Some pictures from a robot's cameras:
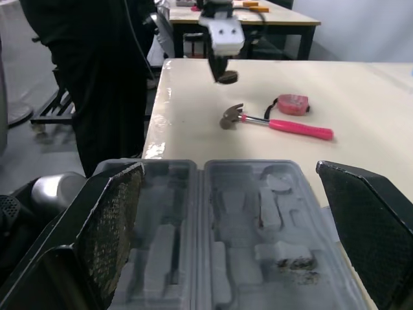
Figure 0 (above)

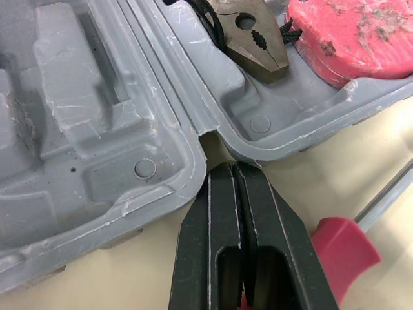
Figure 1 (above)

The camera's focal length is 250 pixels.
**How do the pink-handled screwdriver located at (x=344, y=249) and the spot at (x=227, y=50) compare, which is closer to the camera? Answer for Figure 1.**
The pink-handled screwdriver located at (x=344, y=249).

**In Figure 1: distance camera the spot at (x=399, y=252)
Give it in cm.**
9.5 cm.

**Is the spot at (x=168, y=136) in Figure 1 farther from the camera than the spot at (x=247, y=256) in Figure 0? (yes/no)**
No.

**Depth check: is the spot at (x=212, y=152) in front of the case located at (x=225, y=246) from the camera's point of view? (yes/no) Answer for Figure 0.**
No.

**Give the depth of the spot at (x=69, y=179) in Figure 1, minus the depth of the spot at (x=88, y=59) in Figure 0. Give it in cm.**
-72.3 cm.

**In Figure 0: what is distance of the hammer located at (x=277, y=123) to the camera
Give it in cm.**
40.8 cm.

